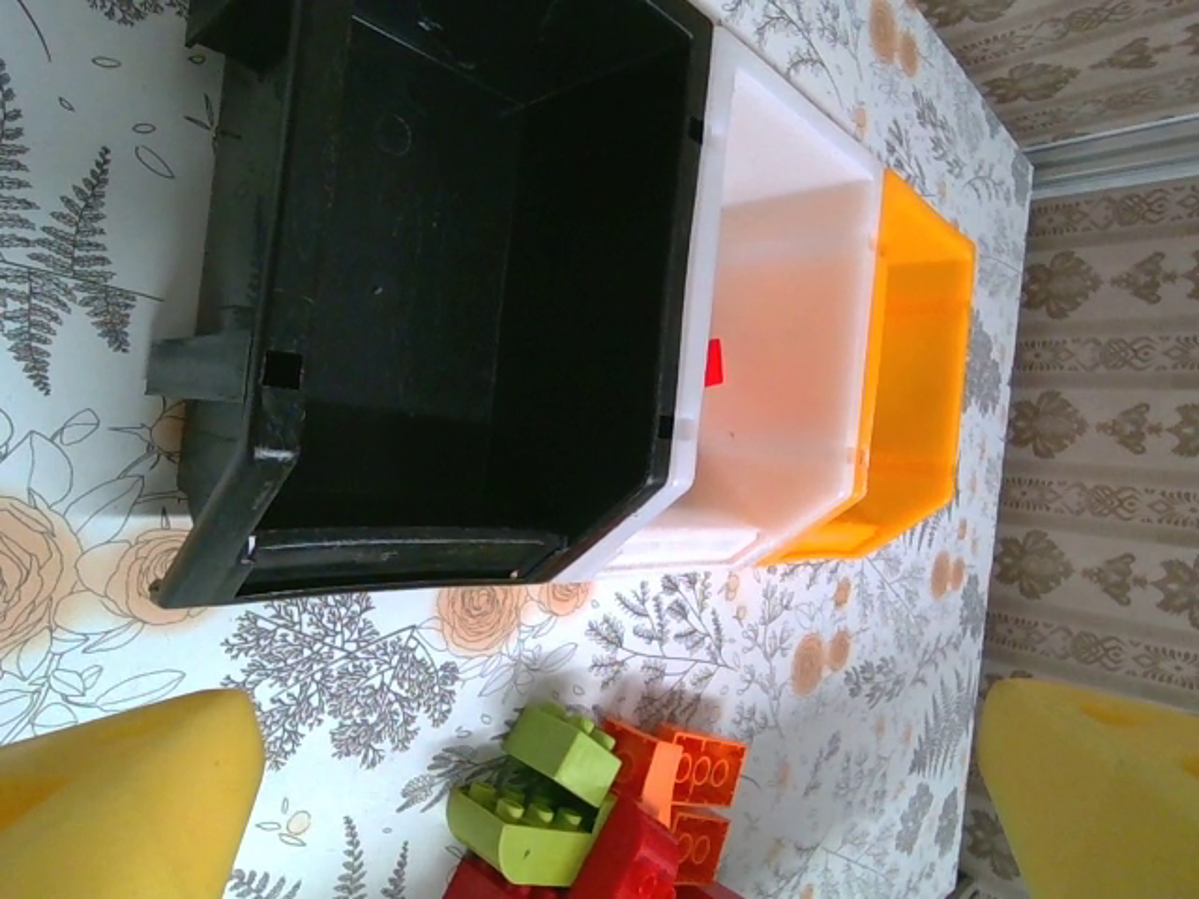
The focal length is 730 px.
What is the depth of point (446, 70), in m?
0.239
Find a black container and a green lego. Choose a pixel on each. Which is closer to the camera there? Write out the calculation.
Black container: pixel (426, 373), depth ≈ 24.2 cm
Green lego: pixel (559, 744), depth ≈ 26.7 cm
Comparison: 24.2 < 26.7
Answer: black container
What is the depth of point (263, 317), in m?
0.132
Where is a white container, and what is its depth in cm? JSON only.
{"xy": [789, 201], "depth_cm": 31.8}
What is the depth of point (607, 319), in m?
0.226
